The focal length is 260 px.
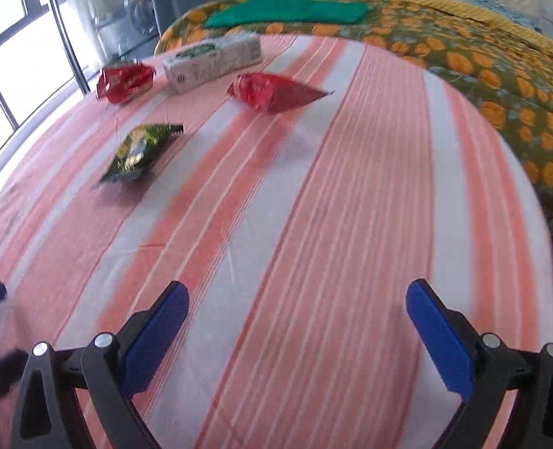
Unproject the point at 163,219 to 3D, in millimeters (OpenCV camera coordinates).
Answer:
(-74, -3, 162)

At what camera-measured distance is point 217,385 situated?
0.10 metres

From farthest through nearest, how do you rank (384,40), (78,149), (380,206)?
(384,40) > (78,149) > (380,206)

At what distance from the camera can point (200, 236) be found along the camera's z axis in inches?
5.94

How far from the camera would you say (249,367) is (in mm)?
107

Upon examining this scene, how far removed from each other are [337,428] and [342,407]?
0.034 ft

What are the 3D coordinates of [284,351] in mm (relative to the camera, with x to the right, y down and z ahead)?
(3, 58, 110)

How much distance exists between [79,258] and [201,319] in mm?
112

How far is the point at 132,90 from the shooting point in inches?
10.85

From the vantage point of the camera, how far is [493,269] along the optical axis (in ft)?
0.38

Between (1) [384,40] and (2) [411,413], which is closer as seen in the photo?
(2) [411,413]

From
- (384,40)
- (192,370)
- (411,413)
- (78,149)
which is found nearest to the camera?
(411,413)

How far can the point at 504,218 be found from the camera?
0.13 m

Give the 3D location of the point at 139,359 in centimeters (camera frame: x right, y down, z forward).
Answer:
(-4.6, 4.5, 7.1)

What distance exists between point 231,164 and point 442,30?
0.58m

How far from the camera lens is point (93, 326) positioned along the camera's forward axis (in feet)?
0.40

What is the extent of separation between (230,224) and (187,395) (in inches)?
3.86

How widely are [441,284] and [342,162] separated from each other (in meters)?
0.10

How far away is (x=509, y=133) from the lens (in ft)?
0.89

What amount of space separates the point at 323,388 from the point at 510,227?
15.7cm

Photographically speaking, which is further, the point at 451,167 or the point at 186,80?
the point at 186,80

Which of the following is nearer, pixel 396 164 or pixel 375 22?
pixel 396 164

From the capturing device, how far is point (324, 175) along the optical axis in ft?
0.55
